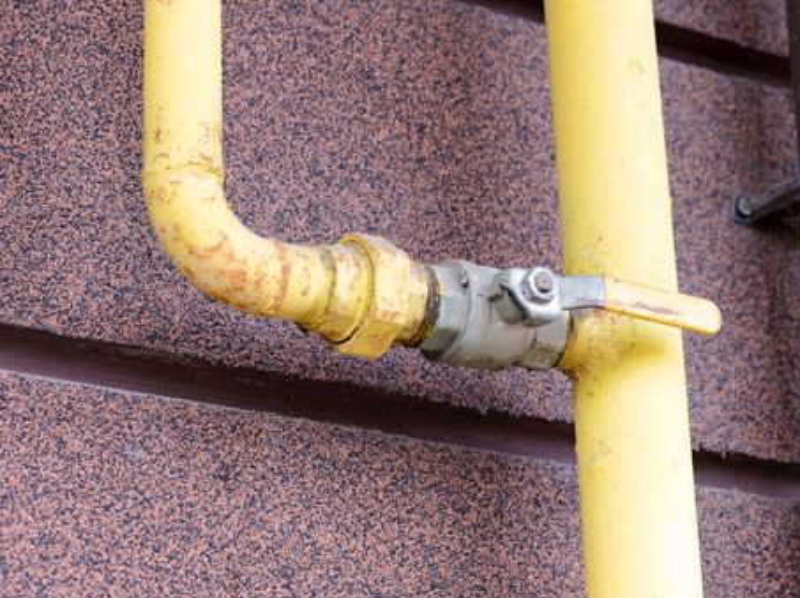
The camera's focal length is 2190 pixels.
Operator: please estimate depth for the pipe fitting collar
Report lengths in inches. A rough figure will do. Tell me briefly.
Robot: 39 inches from the camera.
Operator: The valve lever handle is how far from the camera, in inches? A rough figure will do. Tell me briefly.
Robot: 40 inches, roughly.
Operator: Let me know the depth of pixel (x=203, y=519). Report lengths in inches. A rough figure will do. Tell me briefly.
Robot: 40 inches or so.
